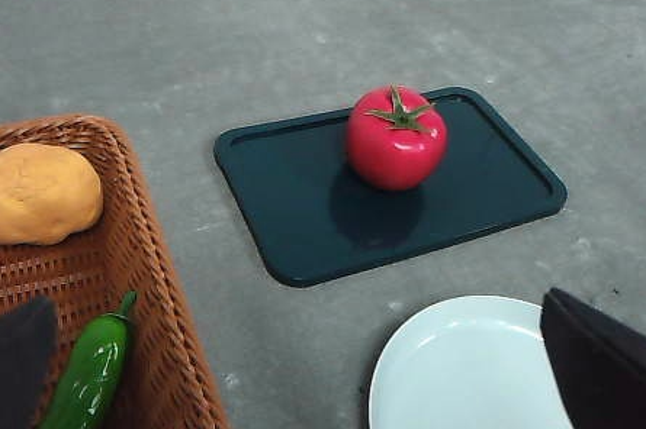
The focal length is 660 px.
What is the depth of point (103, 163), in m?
0.46
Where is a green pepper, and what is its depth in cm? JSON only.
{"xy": [83, 399], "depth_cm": 34.5}
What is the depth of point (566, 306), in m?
0.11
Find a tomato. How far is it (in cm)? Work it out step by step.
Location: (395, 135)
Edges: (357, 101), (431, 175)
Size in pixels = sqrt((431 - 357)^2 + (175 - 101)^2) = 105 px
Actual size ≈ 8.3 cm
Distance from the camera = focal length * actual size / size in pixels = 660 * 8.3 / 105 = 52.2 cm
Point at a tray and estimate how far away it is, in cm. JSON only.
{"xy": [479, 187], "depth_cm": 54.9}
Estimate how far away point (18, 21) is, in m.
0.65
